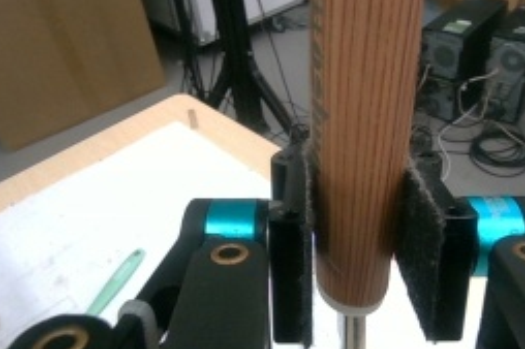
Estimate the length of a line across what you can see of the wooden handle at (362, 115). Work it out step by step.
True span ≈ 1.9 cm
Opposite edges: (313, 115), (410, 115)
Apparent span = 410 − 313 = 97 px
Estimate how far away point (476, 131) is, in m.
1.680
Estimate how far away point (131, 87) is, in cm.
203.7
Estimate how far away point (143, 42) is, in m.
1.982
